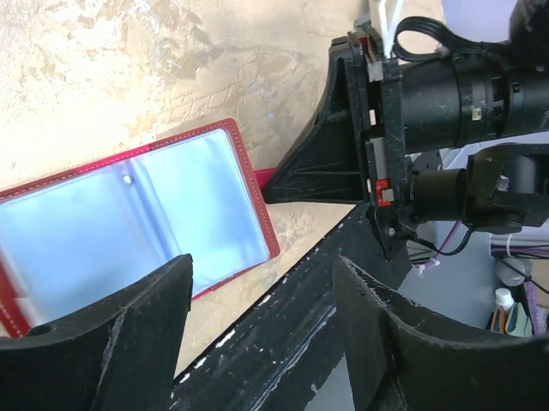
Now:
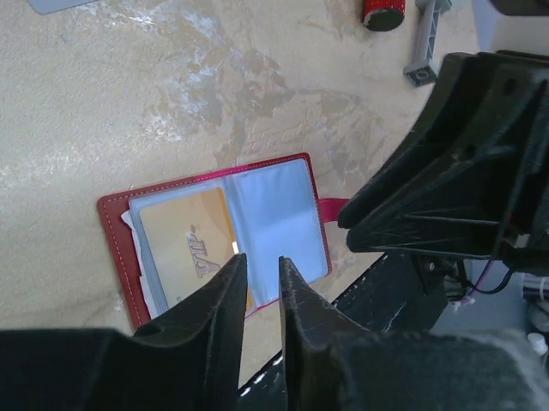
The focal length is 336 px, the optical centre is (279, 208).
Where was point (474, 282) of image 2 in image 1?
[439, 245]
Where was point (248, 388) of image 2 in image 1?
[187, 374]
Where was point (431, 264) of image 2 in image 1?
[391, 229]
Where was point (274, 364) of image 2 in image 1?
[216, 346]
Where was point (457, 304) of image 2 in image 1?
[422, 267]
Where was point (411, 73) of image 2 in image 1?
[362, 26]
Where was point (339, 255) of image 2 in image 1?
[287, 227]
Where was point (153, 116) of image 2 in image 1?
[36, 81]
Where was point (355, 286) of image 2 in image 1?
[307, 258]
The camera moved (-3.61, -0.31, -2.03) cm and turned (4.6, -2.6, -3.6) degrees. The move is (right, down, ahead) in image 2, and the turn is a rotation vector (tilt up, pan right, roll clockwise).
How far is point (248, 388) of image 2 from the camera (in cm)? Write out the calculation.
Same point in image 1: (187, 374)
Lens distortion: small
Without the rotation = (187, 374) rotated by (-4.6, 2.6, 3.6) degrees = (188, 401)
Disparity in x = 188 − 248 = -60 px
Pixels from centre = 188 − 279 = -91 px
Depth = (focal length × move right − pixels from centre × move ahead) / disparity = (336 × (-3.61) − (-91) × (-2.03)) / (-60) = (-1212.96 − 184.73) / (-60) = -1397.69 / (-60) = 23.3 cm
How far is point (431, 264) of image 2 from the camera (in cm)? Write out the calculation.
Same point in image 1: (391, 229)
Lens distortion: small
Without the rotation = (391, 229) rotated by (-4.6, 2.6, 3.6) degrees = (407, 265)
Disparity in x = 407 − 431 = -24 px
Pixels from centre = 407 − 279 = 128 px
Depth = (focal length × move right − pixels from centre × move ahead) / disparity = (336 × (-3.61) − 128 × (-2.03)) / (-24) = (-1212.96 − (-259.84)) / (-24) = -953.12 / (-24) = 39.7 cm
